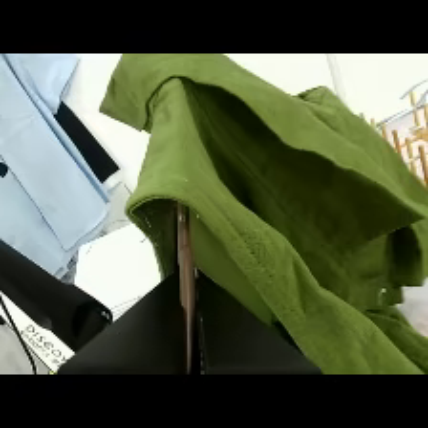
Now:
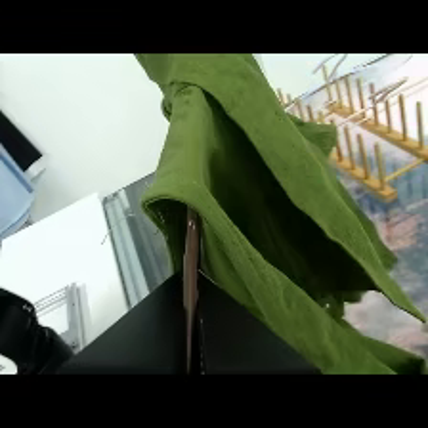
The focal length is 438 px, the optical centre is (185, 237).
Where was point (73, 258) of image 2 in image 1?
[145, 269]
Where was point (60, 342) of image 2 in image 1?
hidden
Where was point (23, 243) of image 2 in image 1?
[98, 252]
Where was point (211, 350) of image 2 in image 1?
on the gripper
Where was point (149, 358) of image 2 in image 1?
on the gripper
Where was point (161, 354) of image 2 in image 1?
on the gripper
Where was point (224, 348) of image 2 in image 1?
on the gripper
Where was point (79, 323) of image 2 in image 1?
hidden
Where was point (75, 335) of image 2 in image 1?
hidden
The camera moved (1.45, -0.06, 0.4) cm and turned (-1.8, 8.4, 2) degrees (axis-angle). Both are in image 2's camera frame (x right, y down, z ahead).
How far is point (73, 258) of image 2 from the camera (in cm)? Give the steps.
Match in image 1: (145, 269)
Lens distortion: small
Corrected for the turn = (145, 269) rotated by (1.8, -8.4, -2) degrees = (80, 258)
Parallax in x = 80 − 73 = 7 px, too small to triangulate
Depth by eye ≈ 94.9 cm
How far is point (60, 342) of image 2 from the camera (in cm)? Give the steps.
Match in image 1: hidden, so can't triangulate
Depth by eye ≈ 63.1 cm
